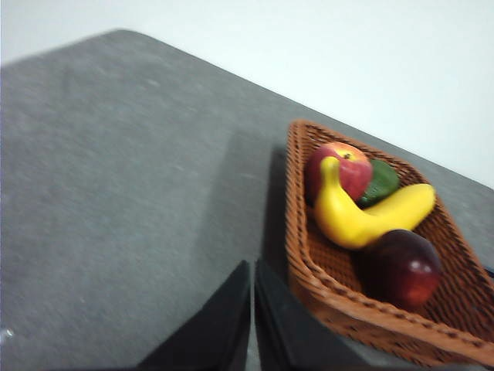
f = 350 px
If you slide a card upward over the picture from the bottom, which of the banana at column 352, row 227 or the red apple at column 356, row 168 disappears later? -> the red apple
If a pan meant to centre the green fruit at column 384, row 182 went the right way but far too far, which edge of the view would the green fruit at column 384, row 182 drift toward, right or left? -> left
